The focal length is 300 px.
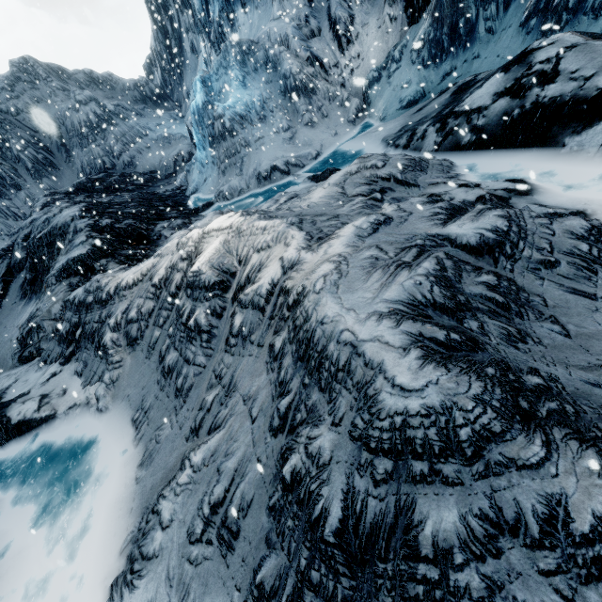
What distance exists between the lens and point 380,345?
234 centimetres

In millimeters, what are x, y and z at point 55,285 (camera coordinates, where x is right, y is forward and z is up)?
(-7562, 9289, 479)

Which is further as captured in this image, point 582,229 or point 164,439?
point 164,439

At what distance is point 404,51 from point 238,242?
11895 millimetres

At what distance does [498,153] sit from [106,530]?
954 centimetres

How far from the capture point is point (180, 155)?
21828mm

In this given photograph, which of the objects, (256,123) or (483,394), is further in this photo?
(256,123)

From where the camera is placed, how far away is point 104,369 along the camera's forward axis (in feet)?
20.8

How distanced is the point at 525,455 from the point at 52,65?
4126 centimetres

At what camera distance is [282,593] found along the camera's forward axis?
2.23 meters

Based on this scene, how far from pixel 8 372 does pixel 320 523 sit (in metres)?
11.5

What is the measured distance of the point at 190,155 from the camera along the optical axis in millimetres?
21906

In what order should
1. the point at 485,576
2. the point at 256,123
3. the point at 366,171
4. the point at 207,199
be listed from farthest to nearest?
the point at 207,199 > the point at 256,123 > the point at 366,171 > the point at 485,576

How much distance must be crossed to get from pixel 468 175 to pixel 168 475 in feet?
25.0

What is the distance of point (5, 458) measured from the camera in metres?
6.33

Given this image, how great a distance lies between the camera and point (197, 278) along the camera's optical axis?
16.5 feet

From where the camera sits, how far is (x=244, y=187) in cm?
1226

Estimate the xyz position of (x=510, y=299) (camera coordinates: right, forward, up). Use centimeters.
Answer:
(195, 280, 1)

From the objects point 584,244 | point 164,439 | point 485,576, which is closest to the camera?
point 485,576

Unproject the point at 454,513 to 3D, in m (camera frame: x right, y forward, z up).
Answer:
(0.88, 1.73, -1.22)

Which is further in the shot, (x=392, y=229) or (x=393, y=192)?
(x=393, y=192)

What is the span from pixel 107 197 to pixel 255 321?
17228 millimetres

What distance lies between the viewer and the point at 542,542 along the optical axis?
1.55 meters
